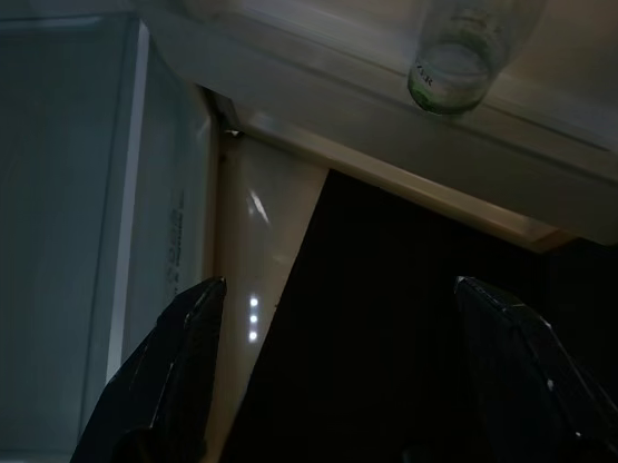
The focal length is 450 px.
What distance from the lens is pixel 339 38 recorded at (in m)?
0.373

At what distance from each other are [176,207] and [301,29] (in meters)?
0.271

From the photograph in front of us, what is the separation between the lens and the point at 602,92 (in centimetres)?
33.2

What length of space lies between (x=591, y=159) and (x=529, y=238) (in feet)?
0.890

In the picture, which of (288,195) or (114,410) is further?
(288,195)

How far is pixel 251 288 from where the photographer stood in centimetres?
67.0

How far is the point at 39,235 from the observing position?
0.413 metres

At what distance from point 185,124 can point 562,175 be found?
45.5cm

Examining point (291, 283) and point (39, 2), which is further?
point (291, 283)

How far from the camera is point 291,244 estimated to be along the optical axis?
0.687m

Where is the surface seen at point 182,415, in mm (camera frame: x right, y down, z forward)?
(-21, 31, 73)

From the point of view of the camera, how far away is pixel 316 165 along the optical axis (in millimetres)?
721

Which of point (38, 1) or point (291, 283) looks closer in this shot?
point (38, 1)

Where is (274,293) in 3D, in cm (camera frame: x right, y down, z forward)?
(-5.0, 9.3, 66.5)

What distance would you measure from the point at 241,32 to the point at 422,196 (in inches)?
13.79

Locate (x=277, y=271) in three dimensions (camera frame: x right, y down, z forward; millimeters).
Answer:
(-46, 61, 676)

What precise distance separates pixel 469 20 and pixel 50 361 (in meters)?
0.406

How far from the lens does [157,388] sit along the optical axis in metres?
0.069

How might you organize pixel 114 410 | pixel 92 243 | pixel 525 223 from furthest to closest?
pixel 525 223, pixel 92 243, pixel 114 410

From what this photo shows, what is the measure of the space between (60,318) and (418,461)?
1.557 ft

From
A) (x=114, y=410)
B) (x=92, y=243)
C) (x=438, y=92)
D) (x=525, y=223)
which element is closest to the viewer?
(x=114, y=410)

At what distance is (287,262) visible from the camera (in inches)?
26.72

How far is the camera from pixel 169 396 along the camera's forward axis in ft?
0.225
